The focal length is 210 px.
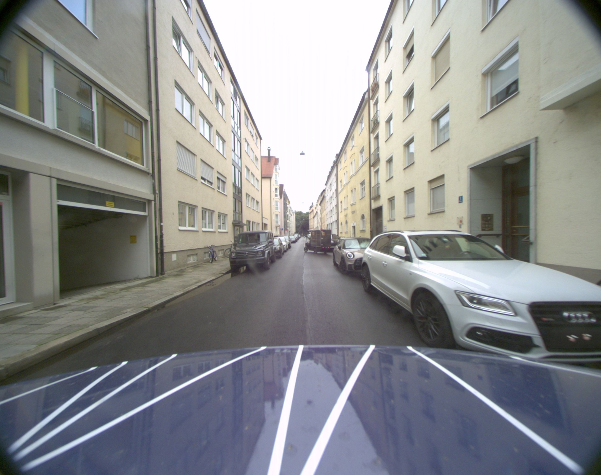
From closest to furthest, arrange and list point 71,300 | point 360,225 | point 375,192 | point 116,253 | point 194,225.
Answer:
point 71,300
point 116,253
point 194,225
point 375,192
point 360,225

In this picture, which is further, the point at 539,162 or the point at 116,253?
the point at 116,253

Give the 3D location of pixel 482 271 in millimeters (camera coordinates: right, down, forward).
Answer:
(2677, 469, 3132)

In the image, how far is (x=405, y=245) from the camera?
3.89m

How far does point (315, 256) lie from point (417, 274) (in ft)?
41.5

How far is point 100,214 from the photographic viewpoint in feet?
19.7

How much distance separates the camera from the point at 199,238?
457 inches

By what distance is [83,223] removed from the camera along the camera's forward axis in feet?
22.6

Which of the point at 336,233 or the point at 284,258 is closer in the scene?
the point at 284,258

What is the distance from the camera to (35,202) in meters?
4.44

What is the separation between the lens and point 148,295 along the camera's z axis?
248 inches

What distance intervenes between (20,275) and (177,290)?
3.25 metres

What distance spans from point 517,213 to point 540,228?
6.16 feet

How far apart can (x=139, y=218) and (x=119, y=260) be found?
1.91 meters

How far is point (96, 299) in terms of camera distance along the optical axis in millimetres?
5764

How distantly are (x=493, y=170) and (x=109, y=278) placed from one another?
1422 centimetres

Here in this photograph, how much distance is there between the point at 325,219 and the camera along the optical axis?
58001mm

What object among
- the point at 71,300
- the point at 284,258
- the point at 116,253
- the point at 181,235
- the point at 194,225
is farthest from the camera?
the point at 284,258

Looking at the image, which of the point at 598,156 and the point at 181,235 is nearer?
the point at 598,156

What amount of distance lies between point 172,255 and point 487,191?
40.6 feet

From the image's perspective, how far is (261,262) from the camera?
9.58m

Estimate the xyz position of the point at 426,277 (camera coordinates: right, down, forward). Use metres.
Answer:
(1.81, 0.54, 3.05)

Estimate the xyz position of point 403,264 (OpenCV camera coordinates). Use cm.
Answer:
(172, 42, 359)
